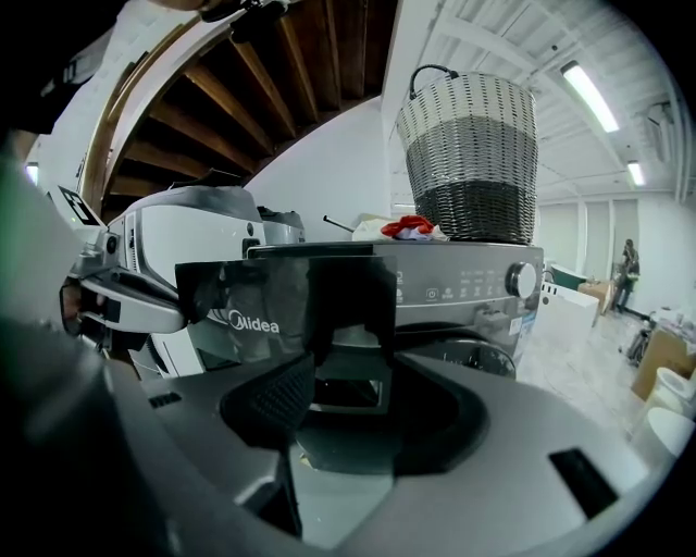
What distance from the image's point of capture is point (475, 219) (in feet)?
0.973

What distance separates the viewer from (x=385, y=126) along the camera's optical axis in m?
1.435

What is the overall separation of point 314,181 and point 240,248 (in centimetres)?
134.1

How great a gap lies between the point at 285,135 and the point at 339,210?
958 millimetres

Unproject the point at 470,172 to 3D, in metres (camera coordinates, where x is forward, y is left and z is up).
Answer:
(0.277, -0.258, 0.223)

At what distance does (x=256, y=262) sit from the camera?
10.3 cm

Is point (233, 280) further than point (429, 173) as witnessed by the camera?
No

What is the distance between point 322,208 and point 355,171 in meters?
0.520

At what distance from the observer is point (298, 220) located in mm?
1263

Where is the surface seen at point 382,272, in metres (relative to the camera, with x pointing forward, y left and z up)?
(0.096, -0.018, 0.001)

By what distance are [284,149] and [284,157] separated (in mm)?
79

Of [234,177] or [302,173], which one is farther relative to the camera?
[302,173]

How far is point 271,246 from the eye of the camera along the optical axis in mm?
248

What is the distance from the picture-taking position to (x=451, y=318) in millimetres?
226

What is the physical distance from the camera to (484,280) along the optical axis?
0.732 feet

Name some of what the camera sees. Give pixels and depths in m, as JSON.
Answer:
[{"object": "washing machine", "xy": [458, 288], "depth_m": 0.222}, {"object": "wicker basket", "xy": [474, 151], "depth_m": 0.255}]

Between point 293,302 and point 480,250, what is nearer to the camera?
point 293,302

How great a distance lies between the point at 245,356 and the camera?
11.1cm
